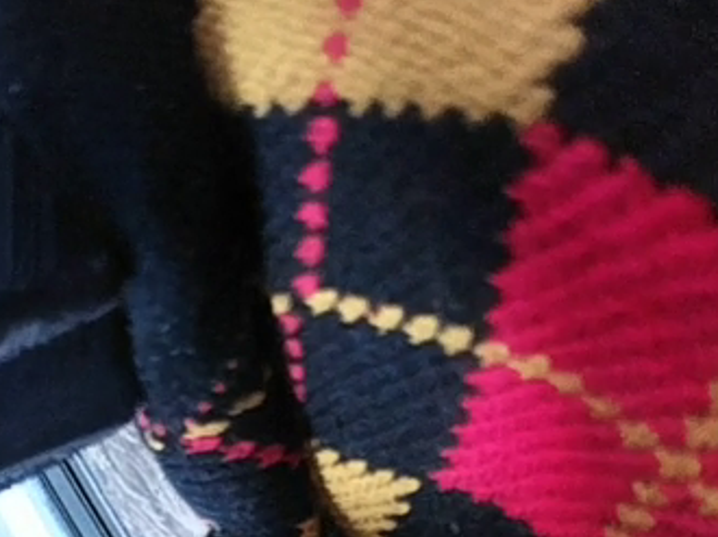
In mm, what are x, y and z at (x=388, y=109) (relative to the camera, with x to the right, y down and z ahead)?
(2, -11, 49)

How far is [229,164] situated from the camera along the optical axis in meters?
0.061

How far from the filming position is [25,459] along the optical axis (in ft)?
0.207

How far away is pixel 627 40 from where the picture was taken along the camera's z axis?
0.127 feet

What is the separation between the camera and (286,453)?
0.232 ft

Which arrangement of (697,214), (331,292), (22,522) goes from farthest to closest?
(22,522) > (331,292) > (697,214)

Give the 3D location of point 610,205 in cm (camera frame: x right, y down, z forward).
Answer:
(1.5, -0.4, 4.3)

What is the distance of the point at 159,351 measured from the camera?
2.53 inches

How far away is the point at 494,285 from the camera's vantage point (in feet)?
0.163

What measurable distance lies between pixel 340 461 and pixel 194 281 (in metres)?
0.022

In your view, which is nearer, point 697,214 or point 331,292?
point 697,214

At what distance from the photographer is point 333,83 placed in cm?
5.1

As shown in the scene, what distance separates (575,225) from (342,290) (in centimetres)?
2.1

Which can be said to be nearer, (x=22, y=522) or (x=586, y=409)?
(x=586, y=409)

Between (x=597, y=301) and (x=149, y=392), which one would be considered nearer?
(x=597, y=301)

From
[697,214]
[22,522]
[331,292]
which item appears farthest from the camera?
[22,522]

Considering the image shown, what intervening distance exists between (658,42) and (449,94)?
0.046 feet

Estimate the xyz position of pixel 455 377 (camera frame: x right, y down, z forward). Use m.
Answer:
(0.007, 0.008, 0.055)

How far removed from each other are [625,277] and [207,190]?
34 millimetres

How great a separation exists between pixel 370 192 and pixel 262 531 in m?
0.038

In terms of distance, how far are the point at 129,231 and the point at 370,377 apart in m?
0.023

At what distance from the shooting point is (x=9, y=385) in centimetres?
6.6

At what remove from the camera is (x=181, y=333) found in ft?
0.206
